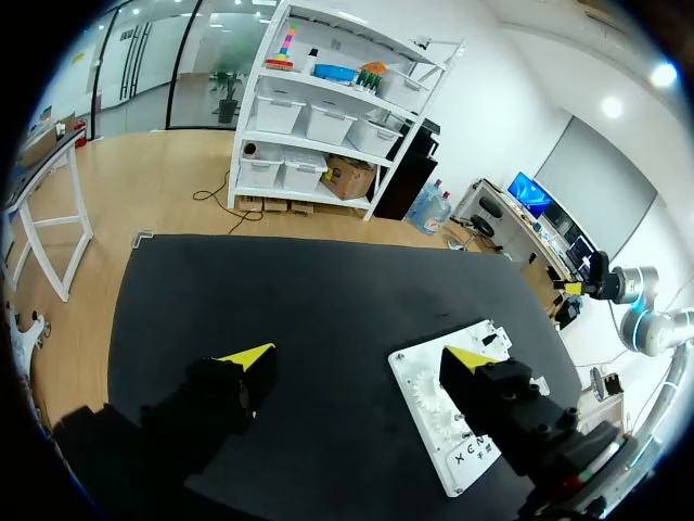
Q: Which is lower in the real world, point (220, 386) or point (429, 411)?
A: point (429, 411)
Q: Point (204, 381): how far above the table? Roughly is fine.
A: approx. 7 inches
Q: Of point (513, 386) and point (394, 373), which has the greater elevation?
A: point (513, 386)
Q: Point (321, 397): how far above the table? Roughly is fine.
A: approx. 0 inches
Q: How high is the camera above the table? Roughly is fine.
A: approx. 10 inches
